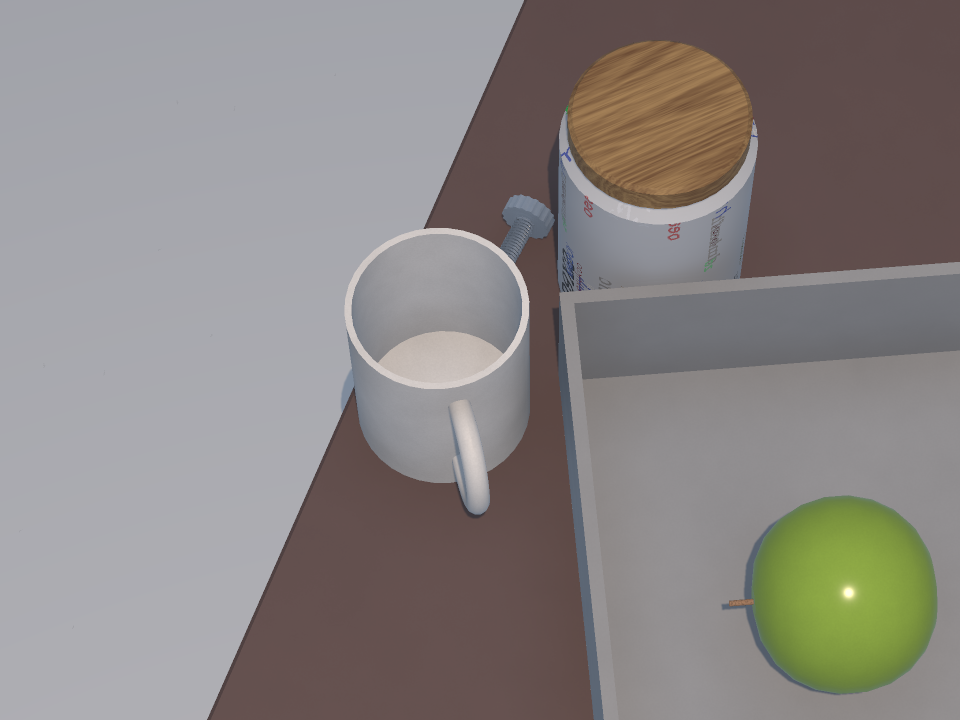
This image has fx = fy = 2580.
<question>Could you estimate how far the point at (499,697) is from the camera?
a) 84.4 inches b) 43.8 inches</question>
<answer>b</answer>
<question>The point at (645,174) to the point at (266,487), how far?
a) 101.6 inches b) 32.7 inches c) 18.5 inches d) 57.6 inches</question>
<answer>b</answer>
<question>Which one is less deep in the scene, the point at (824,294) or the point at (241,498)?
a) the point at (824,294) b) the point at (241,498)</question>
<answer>a</answer>
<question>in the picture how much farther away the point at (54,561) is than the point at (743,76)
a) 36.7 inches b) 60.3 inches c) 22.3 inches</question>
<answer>c</answer>
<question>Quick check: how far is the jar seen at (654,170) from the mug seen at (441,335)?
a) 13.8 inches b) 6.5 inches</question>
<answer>b</answer>
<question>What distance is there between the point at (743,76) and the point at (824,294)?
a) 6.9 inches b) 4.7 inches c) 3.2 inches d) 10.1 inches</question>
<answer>a</answer>
